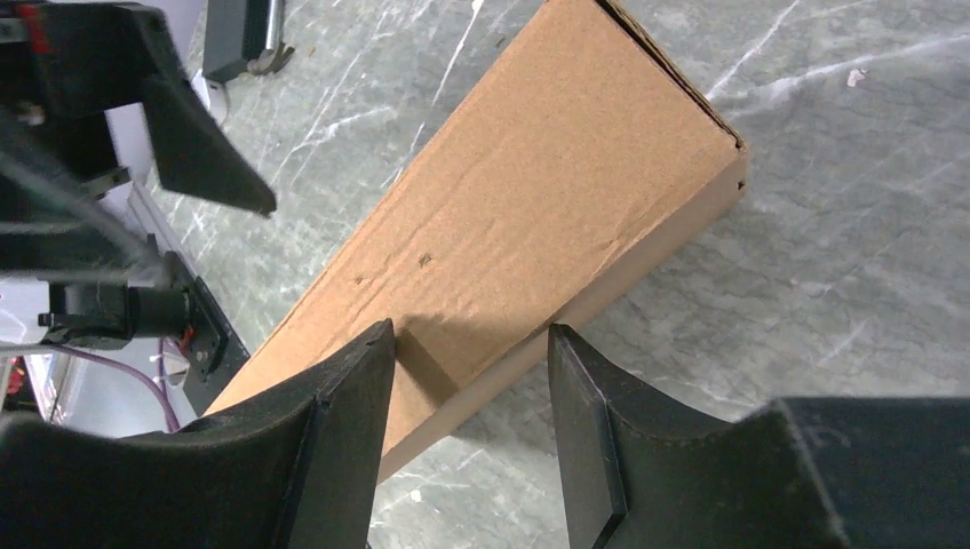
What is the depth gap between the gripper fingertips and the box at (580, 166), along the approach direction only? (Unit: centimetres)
Something like 1.9cm.

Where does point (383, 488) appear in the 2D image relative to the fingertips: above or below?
Point (383, 488) appears below the fingertips in the 2D image.

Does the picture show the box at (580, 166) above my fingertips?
Yes.

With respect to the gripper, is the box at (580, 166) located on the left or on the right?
I'm going with right.

